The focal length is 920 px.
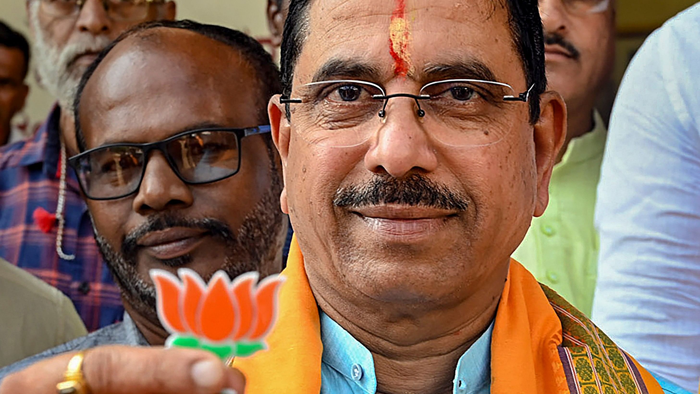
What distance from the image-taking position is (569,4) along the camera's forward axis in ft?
9.55

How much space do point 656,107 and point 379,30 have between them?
109 cm

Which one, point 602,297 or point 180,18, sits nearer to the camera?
point 602,297

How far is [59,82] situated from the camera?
3.78 meters

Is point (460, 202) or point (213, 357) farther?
point (460, 202)

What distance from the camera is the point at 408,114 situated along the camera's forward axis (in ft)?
5.57

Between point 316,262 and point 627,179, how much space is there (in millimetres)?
1131

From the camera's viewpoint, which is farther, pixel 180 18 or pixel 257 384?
pixel 180 18

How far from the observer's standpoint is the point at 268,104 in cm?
214

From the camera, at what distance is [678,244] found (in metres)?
2.47

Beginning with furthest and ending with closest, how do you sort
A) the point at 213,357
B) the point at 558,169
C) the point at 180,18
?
the point at 180,18 > the point at 558,169 > the point at 213,357

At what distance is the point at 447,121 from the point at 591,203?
1373mm

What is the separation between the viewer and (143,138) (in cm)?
236

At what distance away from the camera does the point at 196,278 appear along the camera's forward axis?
1.26 meters

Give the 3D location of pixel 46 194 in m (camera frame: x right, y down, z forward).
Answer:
(-1.10, -0.01, 3.33)

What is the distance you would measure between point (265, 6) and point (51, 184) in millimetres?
1129

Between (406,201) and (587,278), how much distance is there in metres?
1.34

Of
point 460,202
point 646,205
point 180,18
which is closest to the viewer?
point 460,202

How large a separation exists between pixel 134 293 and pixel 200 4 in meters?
1.69

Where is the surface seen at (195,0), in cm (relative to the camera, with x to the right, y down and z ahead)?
(-64, -81, 380)

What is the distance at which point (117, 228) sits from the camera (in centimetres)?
242

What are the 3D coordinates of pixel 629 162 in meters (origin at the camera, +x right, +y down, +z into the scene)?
(0.78, -0.10, 2.57)

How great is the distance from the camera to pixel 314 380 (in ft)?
5.73
